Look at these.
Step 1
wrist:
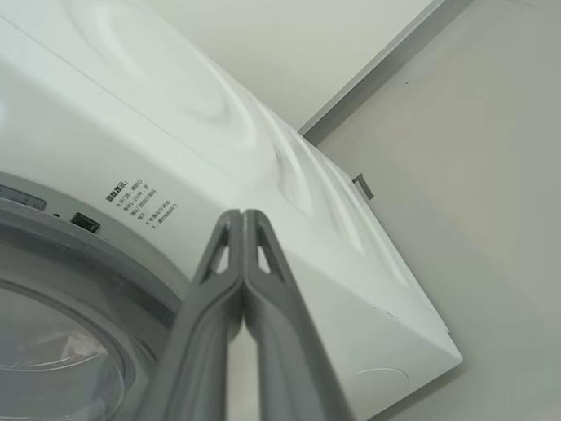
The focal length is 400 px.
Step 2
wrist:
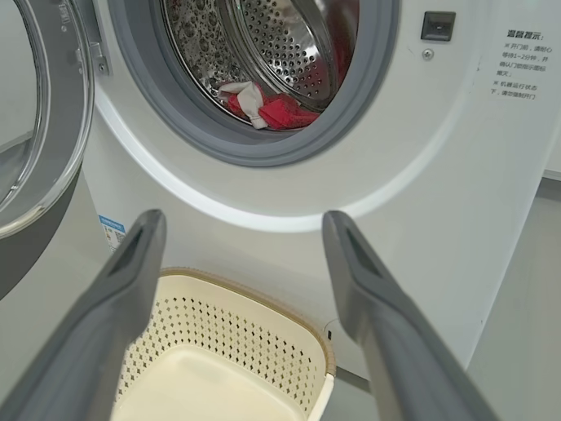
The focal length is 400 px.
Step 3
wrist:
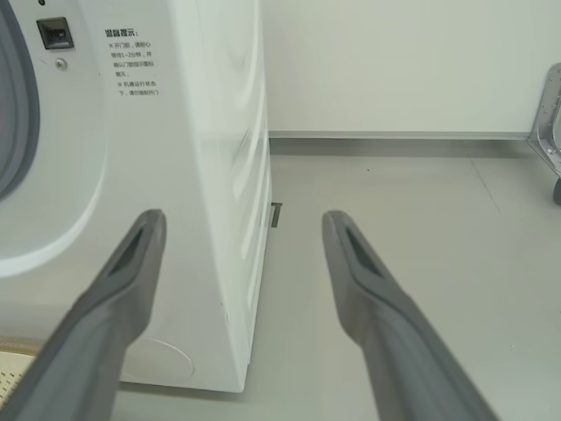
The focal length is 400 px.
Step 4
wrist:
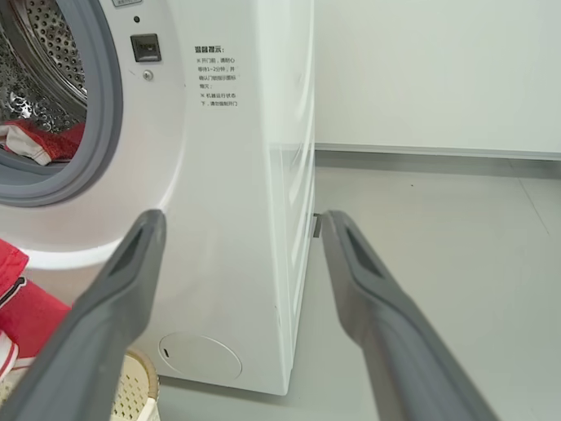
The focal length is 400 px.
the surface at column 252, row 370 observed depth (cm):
49.6
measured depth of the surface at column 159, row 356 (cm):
50.3
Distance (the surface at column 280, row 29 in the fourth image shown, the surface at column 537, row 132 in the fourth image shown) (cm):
75.9
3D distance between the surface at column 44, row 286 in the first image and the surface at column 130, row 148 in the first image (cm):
11.4
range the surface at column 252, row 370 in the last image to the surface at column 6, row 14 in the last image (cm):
67.2
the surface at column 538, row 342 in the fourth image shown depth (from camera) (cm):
61.9
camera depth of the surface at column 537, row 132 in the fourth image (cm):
87.6
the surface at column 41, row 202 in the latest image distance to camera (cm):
39.7
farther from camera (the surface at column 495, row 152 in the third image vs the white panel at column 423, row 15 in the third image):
surface at column 495, row 152 in the third image
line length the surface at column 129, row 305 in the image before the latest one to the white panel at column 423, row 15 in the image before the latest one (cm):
83.3
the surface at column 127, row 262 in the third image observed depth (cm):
8.9
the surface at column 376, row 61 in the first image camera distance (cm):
88.8
